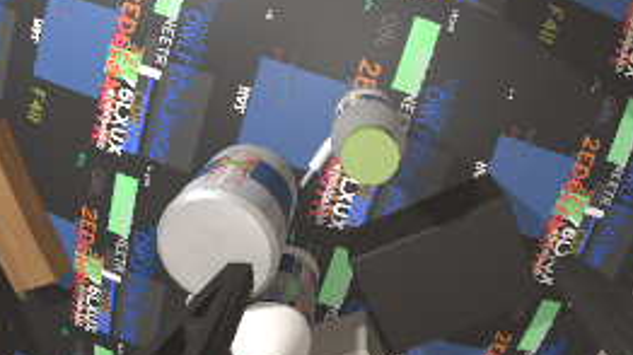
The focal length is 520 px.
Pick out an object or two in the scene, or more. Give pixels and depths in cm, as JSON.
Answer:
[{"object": "bottle", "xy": [368, 143], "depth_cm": 26.1}, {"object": "can", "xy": [230, 218], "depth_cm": 28.5}, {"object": "plug", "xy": [317, 160], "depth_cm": 37.6}, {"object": "box", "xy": [443, 264], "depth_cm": 34.4}]

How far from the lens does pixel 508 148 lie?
37.2 cm

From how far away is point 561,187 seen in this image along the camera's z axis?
1.242 feet

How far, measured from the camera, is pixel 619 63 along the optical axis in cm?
34.5

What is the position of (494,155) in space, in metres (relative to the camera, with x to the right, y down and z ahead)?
(0.134, -0.015, 0.375)

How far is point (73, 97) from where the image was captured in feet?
1.264

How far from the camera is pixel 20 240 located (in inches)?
15.48

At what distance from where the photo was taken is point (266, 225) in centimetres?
28.7

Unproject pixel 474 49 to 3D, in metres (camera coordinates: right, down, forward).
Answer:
(0.114, -0.091, 0.351)

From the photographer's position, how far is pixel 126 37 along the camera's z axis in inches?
14.45

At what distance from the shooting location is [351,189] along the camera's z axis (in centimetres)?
39.0
